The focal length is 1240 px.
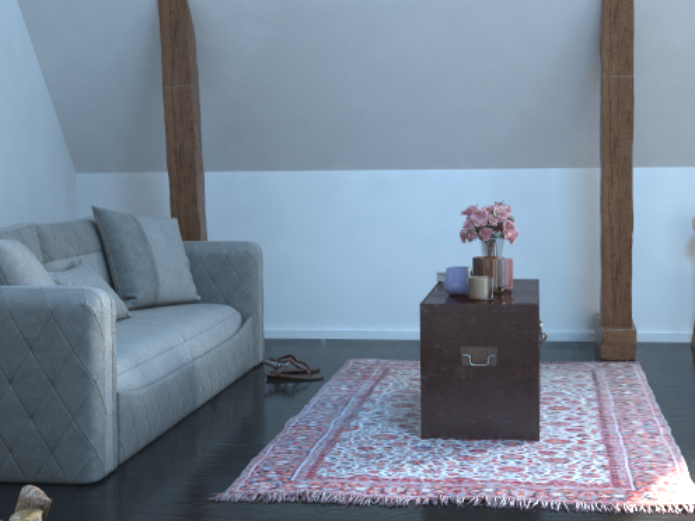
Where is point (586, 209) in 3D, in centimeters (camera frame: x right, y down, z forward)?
(131, -28, 678)

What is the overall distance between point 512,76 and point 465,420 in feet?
8.03

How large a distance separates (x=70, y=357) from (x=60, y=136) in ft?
10.9

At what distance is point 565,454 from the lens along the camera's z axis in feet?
14.0

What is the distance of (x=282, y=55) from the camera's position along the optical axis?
21.1ft

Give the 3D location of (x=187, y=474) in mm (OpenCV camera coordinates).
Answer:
(-520, 690, 4086)

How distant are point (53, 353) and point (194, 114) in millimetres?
2680

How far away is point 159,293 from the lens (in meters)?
5.71

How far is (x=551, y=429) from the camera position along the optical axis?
4.66 m

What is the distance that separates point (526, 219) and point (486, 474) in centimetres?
301

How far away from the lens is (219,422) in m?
4.87

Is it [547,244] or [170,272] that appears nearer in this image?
[170,272]

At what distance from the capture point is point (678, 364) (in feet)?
19.8

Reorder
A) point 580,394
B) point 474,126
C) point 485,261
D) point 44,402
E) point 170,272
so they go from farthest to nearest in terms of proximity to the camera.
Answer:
point 474,126 → point 170,272 → point 580,394 → point 485,261 → point 44,402

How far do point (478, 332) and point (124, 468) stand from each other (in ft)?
4.33

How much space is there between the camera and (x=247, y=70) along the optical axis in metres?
6.54

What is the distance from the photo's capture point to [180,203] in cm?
649

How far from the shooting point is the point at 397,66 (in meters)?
6.41

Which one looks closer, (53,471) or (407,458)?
(53,471)

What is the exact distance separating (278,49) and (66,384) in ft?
9.67

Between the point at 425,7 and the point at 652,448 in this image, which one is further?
the point at 425,7

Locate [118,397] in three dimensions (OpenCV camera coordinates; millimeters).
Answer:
(-762, 452, 4180)

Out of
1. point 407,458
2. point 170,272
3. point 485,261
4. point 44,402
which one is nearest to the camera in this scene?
point 44,402
